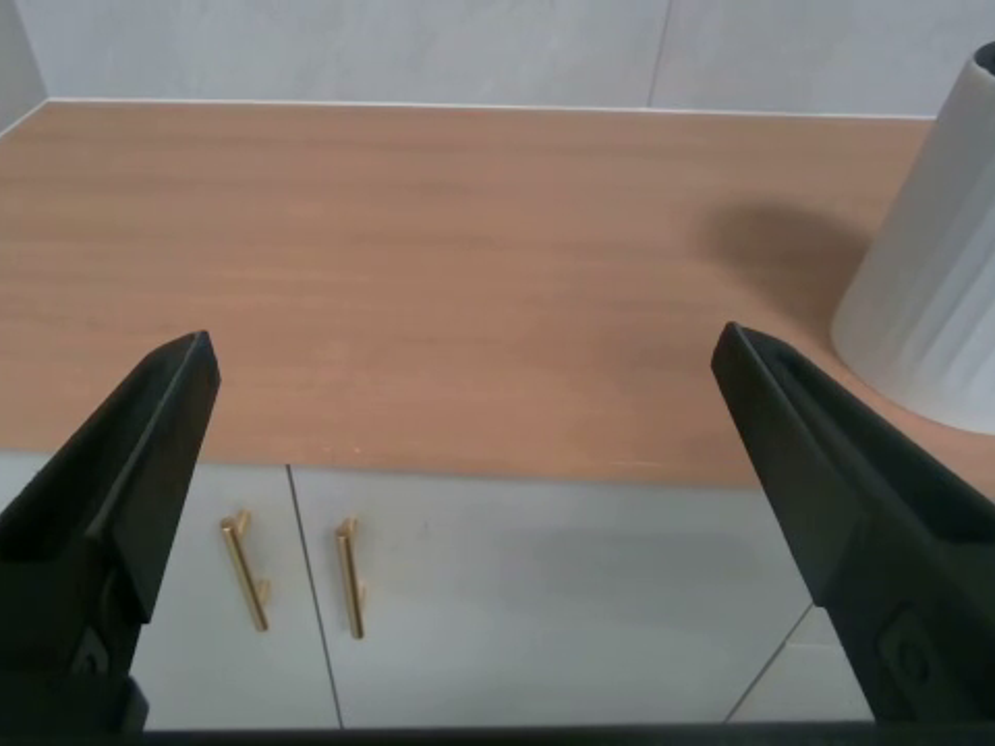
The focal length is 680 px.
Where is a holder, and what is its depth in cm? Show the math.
Location: (981, 249)
Opposite edges: (957, 81), (957, 427)
Span in the image = 427 - 81 = 346 px
Real span ≈ 20.8 cm
Depth = focal length · real span / span in the image = 680 · 20.8 / 346 = 40.9 cm
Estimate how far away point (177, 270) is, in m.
0.570
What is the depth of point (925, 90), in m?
0.814
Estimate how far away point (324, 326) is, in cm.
51.0
